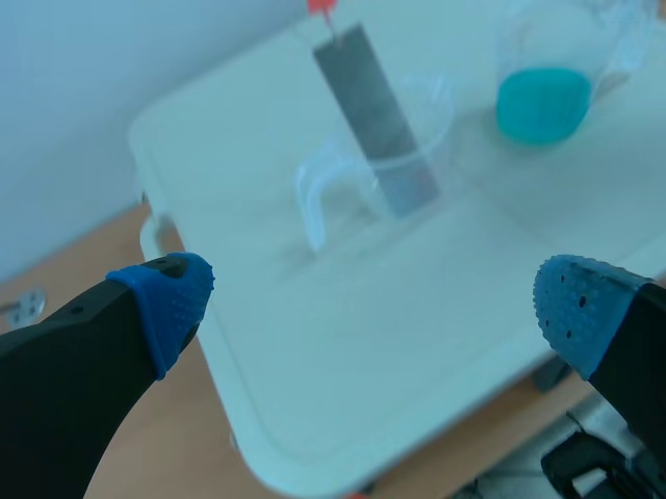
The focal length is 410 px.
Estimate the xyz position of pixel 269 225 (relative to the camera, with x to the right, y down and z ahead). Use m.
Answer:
(-0.067, -0.032, 0.408)

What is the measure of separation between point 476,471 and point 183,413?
0.370 m

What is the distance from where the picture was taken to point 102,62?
2.084ft

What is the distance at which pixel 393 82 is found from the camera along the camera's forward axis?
481 mm

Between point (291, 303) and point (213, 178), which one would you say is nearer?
point (291, 303)

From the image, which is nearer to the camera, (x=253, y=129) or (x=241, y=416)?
(x=241, y=416)

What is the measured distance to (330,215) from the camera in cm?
39.4

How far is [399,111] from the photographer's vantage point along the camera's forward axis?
337 mm

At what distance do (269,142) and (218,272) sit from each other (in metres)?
0.177

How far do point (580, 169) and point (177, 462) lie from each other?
552 millimetres

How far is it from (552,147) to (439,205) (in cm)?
11.7

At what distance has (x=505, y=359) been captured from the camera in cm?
28.2

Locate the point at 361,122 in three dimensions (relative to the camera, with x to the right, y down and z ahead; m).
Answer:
(0.020, -0.108, 0.326)

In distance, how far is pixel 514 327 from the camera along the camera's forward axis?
0.958 ft

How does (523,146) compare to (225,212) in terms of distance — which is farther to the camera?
(225,212)

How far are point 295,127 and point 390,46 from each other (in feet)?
0.568

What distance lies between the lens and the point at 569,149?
1.196ft

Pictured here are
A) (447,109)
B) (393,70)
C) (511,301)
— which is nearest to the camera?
(511,301)

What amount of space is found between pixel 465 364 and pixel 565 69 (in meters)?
0.264

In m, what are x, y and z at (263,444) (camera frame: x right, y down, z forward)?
(-0.052, 0.134, 0.291)

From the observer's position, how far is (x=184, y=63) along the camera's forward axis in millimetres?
696

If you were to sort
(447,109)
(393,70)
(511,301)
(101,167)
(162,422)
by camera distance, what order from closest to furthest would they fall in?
(511,301) → (447,109) → (393,70) → (162,422) → (101,167)

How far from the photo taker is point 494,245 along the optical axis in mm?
331
